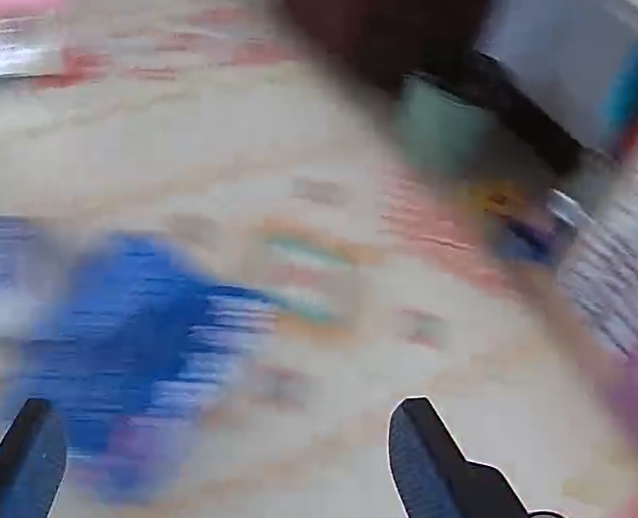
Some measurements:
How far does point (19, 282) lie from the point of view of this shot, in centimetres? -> Its depth is about 20.9 centimetres.
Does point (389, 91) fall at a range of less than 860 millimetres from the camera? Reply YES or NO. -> NO.
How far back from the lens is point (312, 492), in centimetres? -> The camera is 20.9 centimetres from point (312, 492).
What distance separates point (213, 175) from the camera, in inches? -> Somewhere near 12.1 inches.
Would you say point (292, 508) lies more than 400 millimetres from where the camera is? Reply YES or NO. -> NO.
